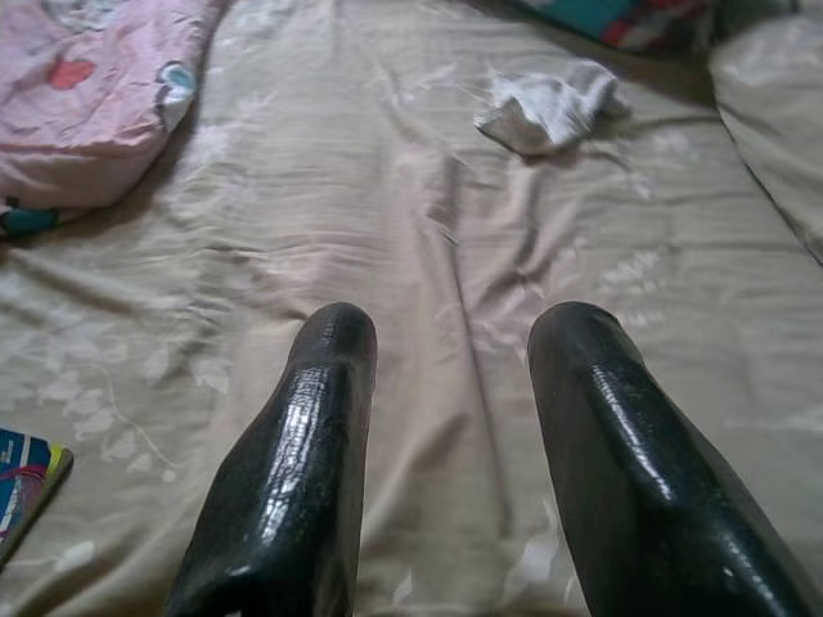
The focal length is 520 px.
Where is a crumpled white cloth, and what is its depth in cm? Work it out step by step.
Pixel: (548, 106)
Edge pixels: (476, 125), (615, 95)
Size in the image = sqrt((615 - 476)**2 + (125 - 95)**2) = 142 px
Real size ~ 16.6 cm
Distance = focal length * real size / size in the image = 520 * 16.6 / 142 = 60.8 cm
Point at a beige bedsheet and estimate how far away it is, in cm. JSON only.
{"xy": [385, 219], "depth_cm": 49.1}
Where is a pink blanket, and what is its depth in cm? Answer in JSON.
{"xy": [90, 90], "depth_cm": 60.2}
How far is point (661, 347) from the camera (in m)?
0.409
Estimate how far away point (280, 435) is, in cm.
6.2
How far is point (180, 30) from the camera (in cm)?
64.3
